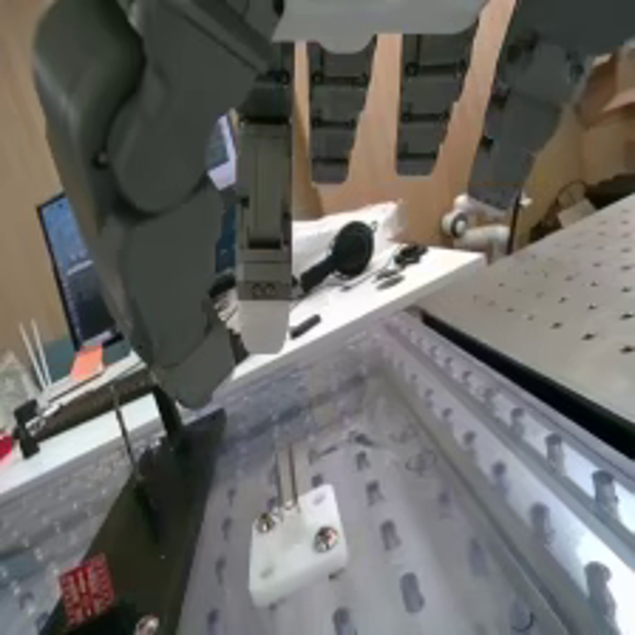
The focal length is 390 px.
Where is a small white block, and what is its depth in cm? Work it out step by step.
Pixel: (299, 545)
Opposite edges: (252, 566), (341, 523)
Size in the image = √((341 − 252)² + (566 − 523)²) = 99 px
Real size ≈ 3.9 cm
Depth = focal length × real size / size in the image = 390 × 3.9 / 99 = 15.4 cm
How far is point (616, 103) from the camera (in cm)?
242.2
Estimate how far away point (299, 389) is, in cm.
31.8
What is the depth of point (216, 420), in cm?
30.8
